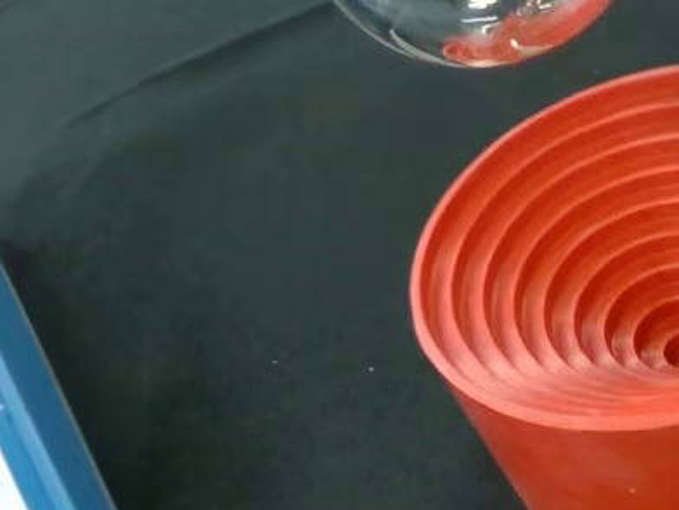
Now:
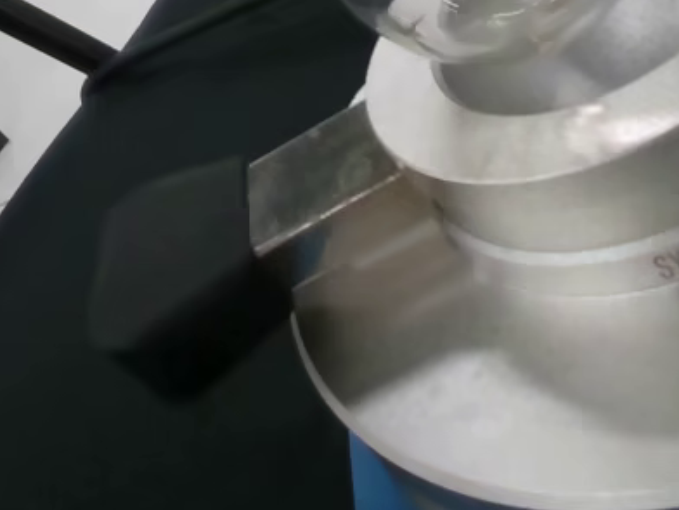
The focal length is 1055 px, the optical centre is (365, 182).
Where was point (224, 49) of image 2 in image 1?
out of view
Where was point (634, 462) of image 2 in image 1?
out of view
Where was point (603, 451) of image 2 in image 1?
out of view
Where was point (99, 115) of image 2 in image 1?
out of view
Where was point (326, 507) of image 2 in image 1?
out of view
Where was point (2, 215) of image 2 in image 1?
out of view
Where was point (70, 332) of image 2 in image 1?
out of view
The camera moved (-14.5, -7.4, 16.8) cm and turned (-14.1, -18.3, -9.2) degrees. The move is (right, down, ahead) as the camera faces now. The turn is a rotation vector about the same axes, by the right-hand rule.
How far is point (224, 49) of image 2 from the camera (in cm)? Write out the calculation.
Match in image 1: out of view, so can't triangulate
Depth ≈ 49.5 cm
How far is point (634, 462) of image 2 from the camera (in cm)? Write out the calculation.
Match in image 1: out of view, so can't triangulate
Depth ≈ 13.9 cm
